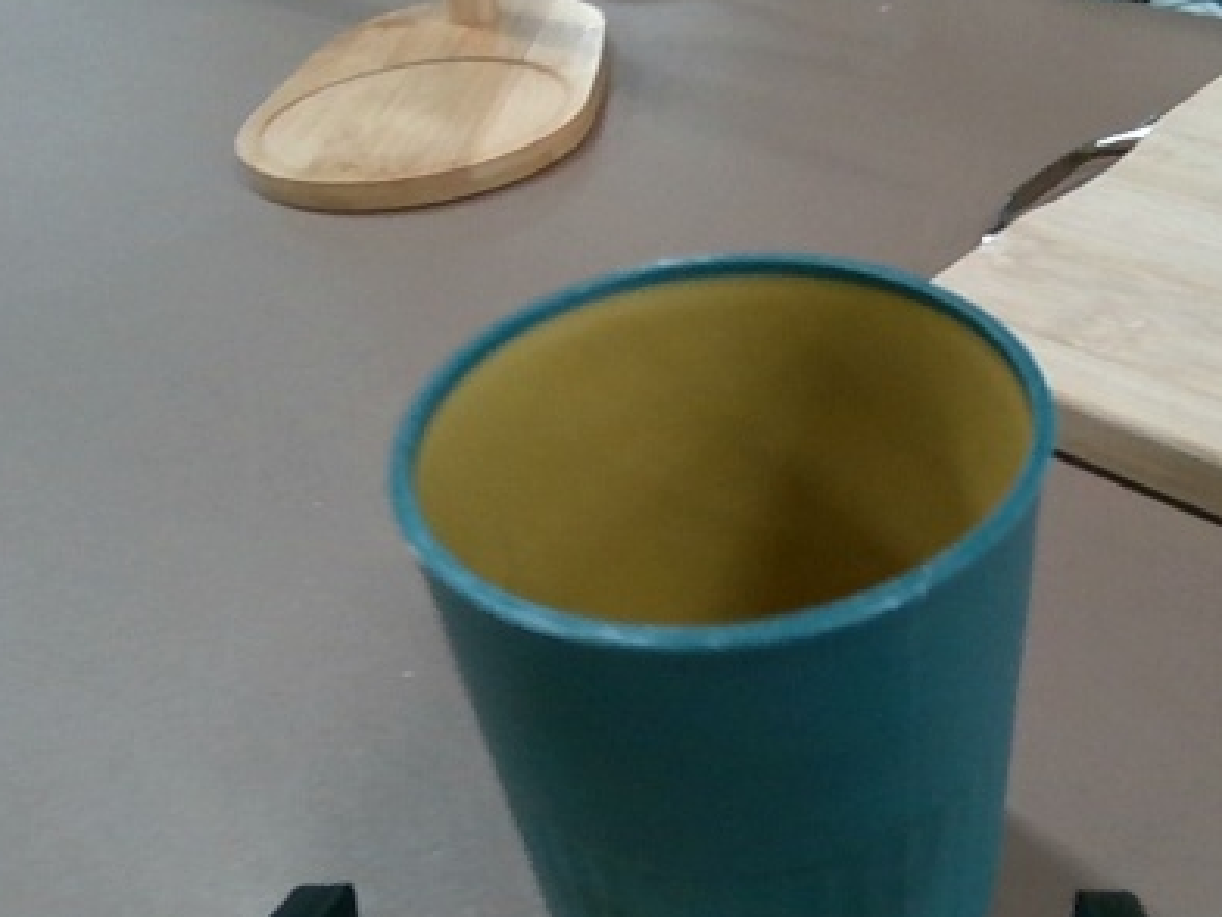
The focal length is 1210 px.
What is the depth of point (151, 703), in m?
0.249
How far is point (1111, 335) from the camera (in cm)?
30.7
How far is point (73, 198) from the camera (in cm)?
45.3
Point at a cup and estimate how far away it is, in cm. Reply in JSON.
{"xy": [718, 678], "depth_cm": 12.4}
